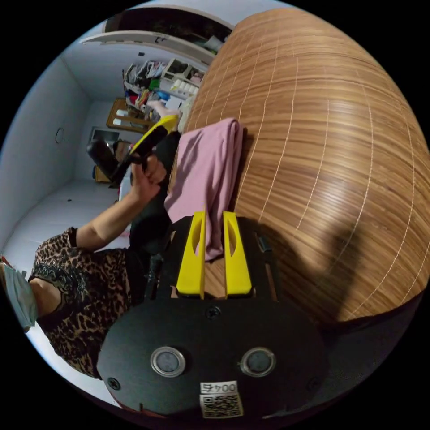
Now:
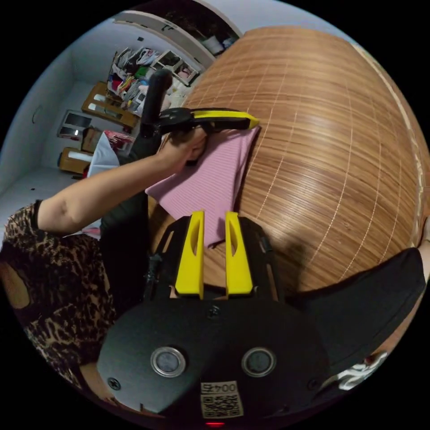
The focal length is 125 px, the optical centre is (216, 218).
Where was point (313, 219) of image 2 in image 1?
[316, 248]
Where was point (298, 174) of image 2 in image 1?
[298, 185]
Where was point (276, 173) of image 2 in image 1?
[272, 185]
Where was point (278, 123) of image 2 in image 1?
[274, 118]
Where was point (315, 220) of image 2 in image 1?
[318, 249]
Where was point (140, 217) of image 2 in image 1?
[163, 228]
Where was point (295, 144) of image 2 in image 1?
[295, 142]
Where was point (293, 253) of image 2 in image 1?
[288, 285]
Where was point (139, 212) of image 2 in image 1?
[161, 223]
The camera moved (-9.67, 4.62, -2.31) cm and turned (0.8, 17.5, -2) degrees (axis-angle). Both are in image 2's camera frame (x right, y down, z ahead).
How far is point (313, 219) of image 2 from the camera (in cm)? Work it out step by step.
Match in image 1: (316, 248)
Lens distortion: too large to triangulate
Estimated depth ≈ 20.0 cm
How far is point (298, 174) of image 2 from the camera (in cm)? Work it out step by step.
Match in image 1: (298, 185)
Lens distortion: too large to triangulate
Estimated depth ≈ 21.8 cm
